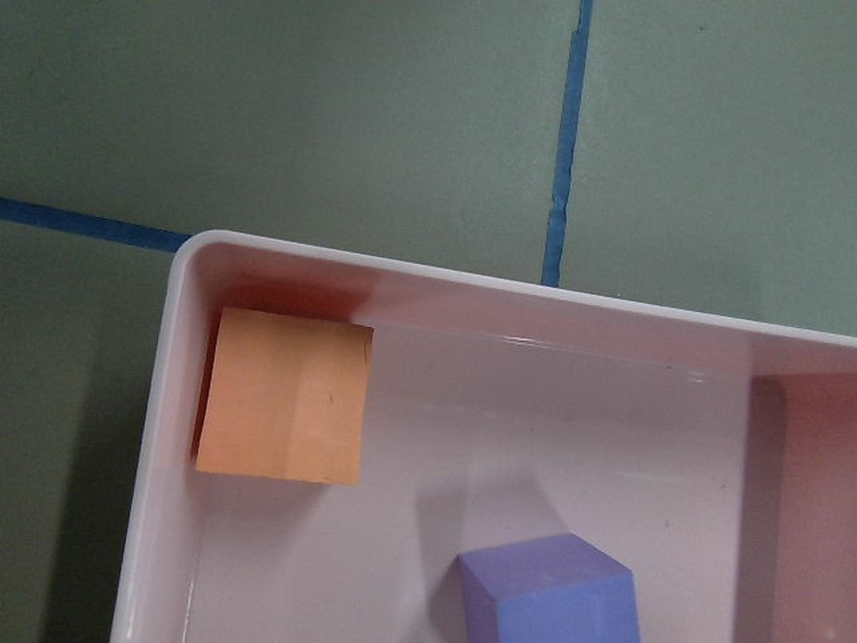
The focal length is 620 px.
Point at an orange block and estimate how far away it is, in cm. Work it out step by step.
Pixel: (281, 415)
Endpoints: (276, 478), (293, 317)
Apparent size = sqrt((293 - 276)^2 + (478 - 317)^2) = 162 px
Real size ≈ 6.3 cm
Distance = focal length * real size / apparent size = 620 * 6.3 / 162 = 24.1 cm
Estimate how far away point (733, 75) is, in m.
0.368
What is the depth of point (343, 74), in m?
0.321
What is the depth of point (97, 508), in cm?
28.1
